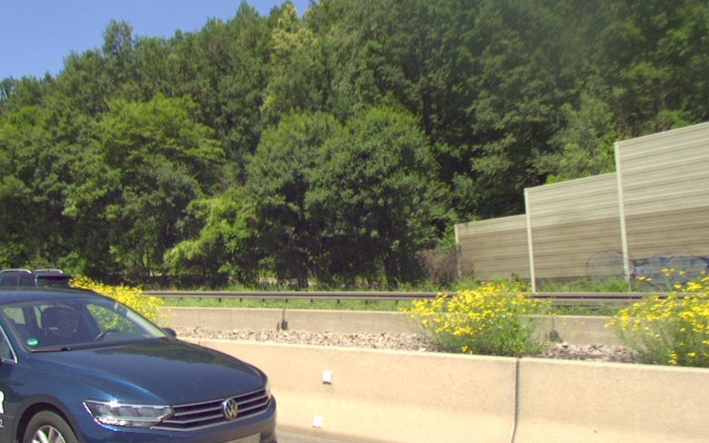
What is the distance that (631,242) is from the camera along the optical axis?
2642cm

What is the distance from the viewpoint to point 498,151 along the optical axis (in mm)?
47905

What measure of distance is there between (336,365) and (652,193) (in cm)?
2170

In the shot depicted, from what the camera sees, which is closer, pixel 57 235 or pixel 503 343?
pixel 503 343

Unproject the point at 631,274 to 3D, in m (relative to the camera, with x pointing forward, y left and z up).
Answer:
(26.36, -9.44, -1.87)

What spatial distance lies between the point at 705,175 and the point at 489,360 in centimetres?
2115

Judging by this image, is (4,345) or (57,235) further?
(57,235)

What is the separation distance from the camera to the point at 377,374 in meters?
6.32

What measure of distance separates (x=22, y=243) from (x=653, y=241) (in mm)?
39617

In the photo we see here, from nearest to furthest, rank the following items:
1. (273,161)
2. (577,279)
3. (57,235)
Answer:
(577,279)
(273,161)
(57,235)

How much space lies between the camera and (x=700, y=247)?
2457cm

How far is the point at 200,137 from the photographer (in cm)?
4385

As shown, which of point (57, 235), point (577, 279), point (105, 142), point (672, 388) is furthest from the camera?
point (57, 235)

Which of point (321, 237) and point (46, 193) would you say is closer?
point (321, 237)

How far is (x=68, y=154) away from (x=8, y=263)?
11087mm

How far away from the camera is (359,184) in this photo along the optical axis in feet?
100

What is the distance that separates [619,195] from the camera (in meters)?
26.8

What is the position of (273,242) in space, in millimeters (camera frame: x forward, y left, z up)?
(37856, 4464, -1108)

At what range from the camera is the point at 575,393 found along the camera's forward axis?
18.0ft

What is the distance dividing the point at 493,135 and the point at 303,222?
61.1 feet

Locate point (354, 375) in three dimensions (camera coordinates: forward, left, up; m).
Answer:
(6.42, 0.01, -1.38)

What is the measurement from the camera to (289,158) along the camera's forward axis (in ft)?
111

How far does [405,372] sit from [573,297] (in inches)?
721
